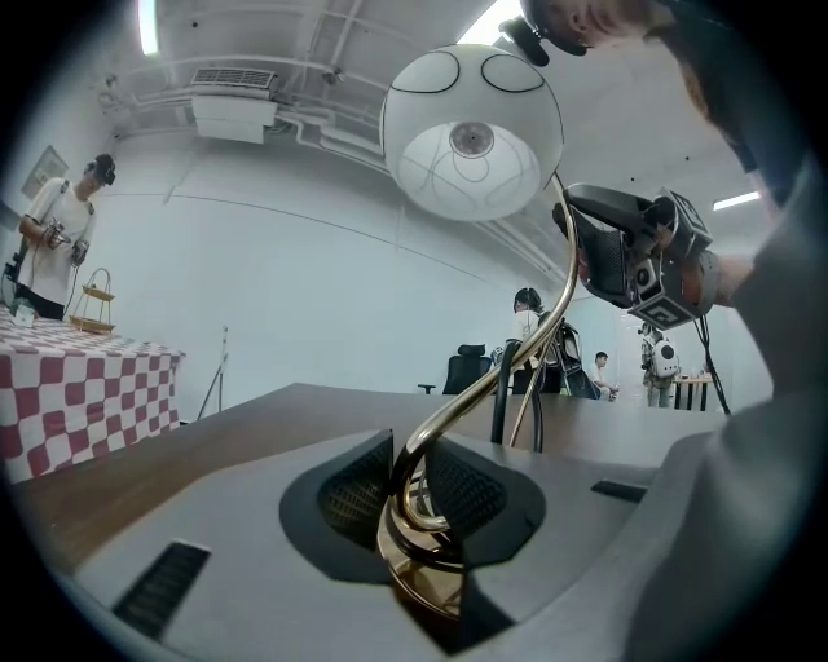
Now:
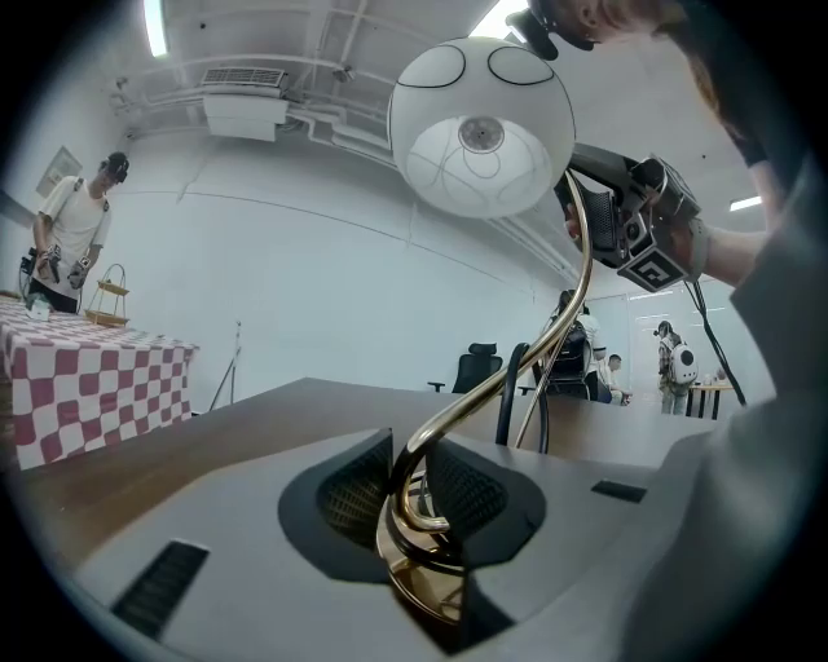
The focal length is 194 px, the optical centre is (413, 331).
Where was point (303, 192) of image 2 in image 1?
[291, 194]
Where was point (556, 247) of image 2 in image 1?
[543, 249]
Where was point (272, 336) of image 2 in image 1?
[260, 342]
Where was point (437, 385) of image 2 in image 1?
[428, 387]
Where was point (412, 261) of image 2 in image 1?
[400, 264]
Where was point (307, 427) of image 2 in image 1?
[303, 431]
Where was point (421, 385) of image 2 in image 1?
[411, 388]
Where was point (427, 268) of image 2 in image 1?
[415, 271]
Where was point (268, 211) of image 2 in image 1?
[255, 214]
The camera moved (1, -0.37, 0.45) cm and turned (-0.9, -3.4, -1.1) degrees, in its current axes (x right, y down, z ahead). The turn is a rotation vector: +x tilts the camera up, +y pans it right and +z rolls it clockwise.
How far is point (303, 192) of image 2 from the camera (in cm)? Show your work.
Match in image 1: (291, 194)
Lens distortion: too large to triangulate
Depth by eye ≈ 160.8 cm
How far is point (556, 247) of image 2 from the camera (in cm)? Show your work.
Match in image 1: (543, 249)
Lens distortion: too large to triangulate
Depth by eye ≈ 334.3 cm
